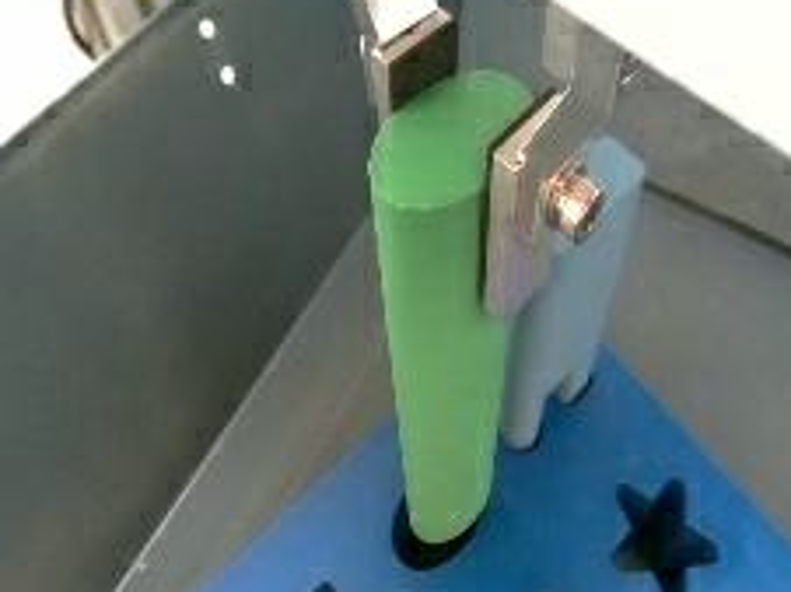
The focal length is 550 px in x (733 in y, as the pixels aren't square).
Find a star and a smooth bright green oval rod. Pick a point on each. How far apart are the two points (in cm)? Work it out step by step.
Star: pixel (659, 541), depth ≈ 26.5 cm
Smooth bright green oval rod: pixel (428, 162), depth ≈ 12.0 cm
Offset in the image plane ≈ 15.0 cm
Depth offset = 26.5 - 12.0 = 14.5 cm
Distance = √(offset in the image plane² + depth offset²) = √(15.0² + 14.5²) = 20.9 cm
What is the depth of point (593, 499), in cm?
24.6
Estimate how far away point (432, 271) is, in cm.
12.7
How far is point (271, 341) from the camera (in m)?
0.34
